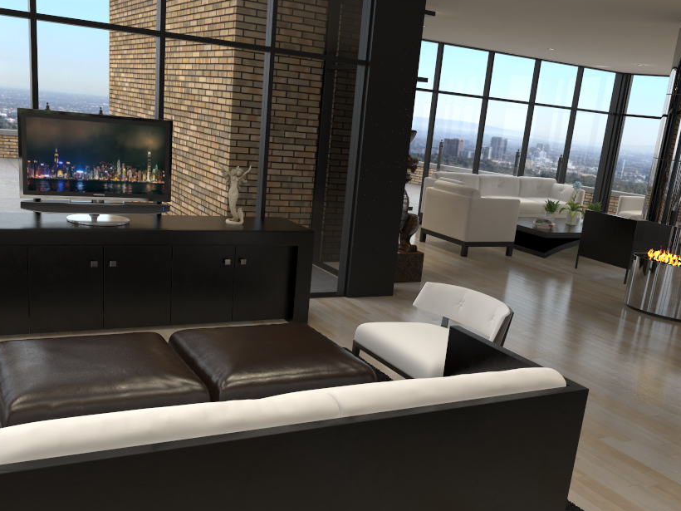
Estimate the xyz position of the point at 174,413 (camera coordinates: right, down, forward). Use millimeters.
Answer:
(-457, 435, 2008)

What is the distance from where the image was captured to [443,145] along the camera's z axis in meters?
11.8

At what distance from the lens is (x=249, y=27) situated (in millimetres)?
5848

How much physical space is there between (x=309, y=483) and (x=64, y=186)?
3.51 meters

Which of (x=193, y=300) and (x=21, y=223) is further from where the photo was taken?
(x=193, y=300)

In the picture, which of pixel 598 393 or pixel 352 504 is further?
pixel 598 393

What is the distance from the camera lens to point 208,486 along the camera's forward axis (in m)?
1.98

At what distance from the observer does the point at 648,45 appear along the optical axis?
354 inches

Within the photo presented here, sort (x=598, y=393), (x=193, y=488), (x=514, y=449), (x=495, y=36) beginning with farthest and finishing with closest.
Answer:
(x=495, y=36) > (x=598, y=393) > (x=514, y=449) > (x=193, y=488)

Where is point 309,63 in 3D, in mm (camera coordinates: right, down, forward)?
(-249, -1547, 6139)

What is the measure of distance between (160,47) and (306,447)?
4.15 meters

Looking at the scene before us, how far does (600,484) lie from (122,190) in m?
3.61

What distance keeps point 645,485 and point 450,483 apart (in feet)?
5.35

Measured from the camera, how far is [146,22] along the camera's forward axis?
18.0 ft

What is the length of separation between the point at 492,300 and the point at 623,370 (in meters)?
1.71

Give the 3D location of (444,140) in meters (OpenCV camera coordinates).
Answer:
(1.65, -1.80, 11.76)

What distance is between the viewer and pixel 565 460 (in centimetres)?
268

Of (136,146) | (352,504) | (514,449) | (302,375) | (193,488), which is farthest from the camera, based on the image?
(136,146)

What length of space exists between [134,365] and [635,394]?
11.0 ft

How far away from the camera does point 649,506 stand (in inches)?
130

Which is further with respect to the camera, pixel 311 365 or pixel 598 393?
pixel 598 393

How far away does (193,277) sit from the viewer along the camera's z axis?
17.4 feet

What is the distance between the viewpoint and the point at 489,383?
8.19 ft
